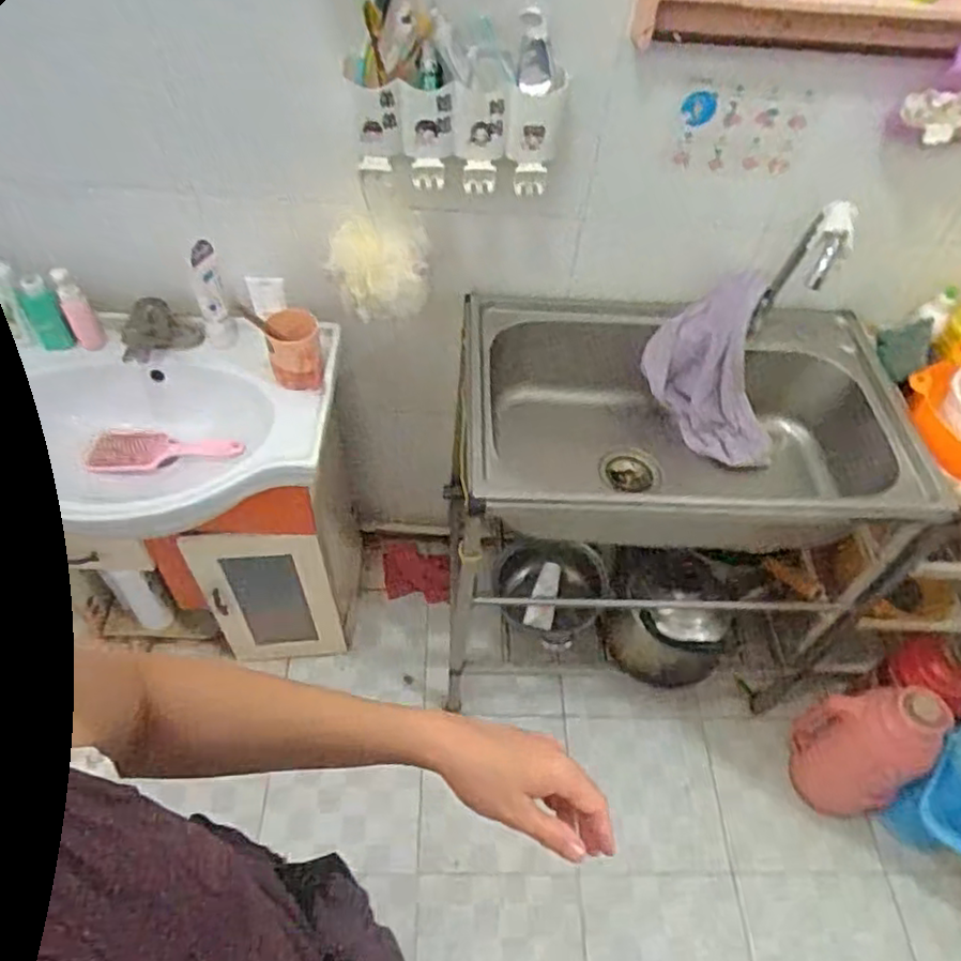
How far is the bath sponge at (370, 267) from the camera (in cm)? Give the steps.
Edge pixels: (367, 214), (367, 322)
Physical span across the line of sight ≈ 16.4 cm
Span in the image = 322 - 214 = 108 px
Focal length ≈ 710 px
Distance = focal length * physical span / span in the image = 710 * 16.4 / 108 = 107.8 cm
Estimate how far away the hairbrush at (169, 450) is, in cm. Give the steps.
Edge pixels: (87, 452), (244, 452)
Physical span across the line of sight ≈ 25.7 cm
Span in the image = 244 - 87 = 157 px
Distance = focal length * physical span / span in the image = 710 * 25.7 / 157 = 116.2 cm
